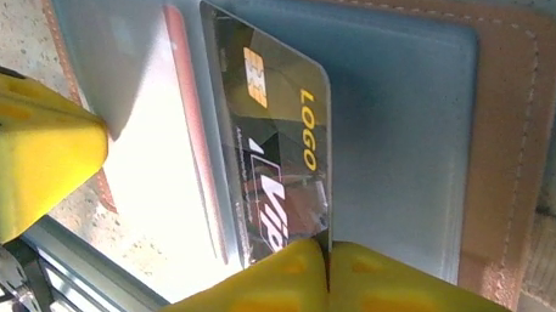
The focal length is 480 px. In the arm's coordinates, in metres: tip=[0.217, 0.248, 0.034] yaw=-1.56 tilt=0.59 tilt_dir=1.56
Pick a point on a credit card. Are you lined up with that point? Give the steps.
Credit card: at (270, 91)
Spot straight below the gripper: (378, 212)
Error right in the picture ~ -0.027 m
Error up in the picture ~ 0.024 m
Picture right, in the arm's axes = (cos(yaw), sin(yaw)) = (cos(-1.56), sin(-1.56)) = (0.011, -1.000)
Picture up, in the arm's axes = (-sin(yaw), cos(yaw)) = (1.000, 0.011)
Move = error right * picture right + error up * picture up = -0.027 * (0.011, -1.000) + 0.024 * (1.000, 0.011) = (0.024, 0.027) m
Target = tip + move = (0.217, 0.248) + (0.024, 0.027) = (0.241, 0.275) m
Distance to move = sqrt(0.024**2 + 0.027**2) = 0.036 m
Lined up (within 0.02 m)? 0.036 >= 0.02, so no
